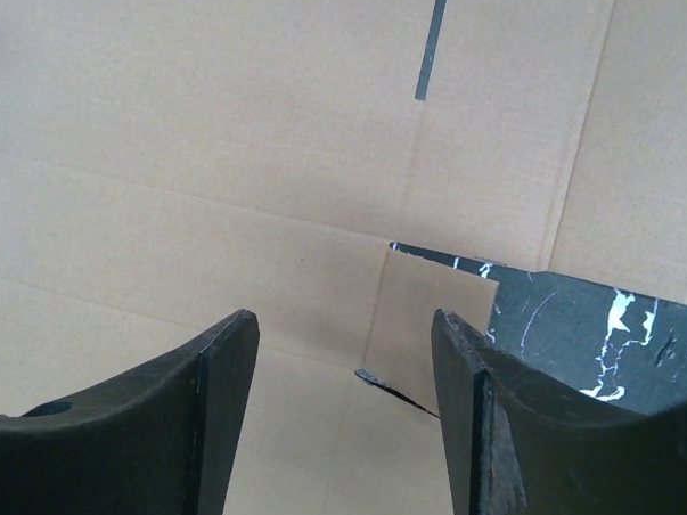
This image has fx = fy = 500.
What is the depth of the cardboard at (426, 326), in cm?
22.0
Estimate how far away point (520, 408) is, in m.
0.074
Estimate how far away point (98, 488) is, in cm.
6.2
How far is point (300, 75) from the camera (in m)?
0.211
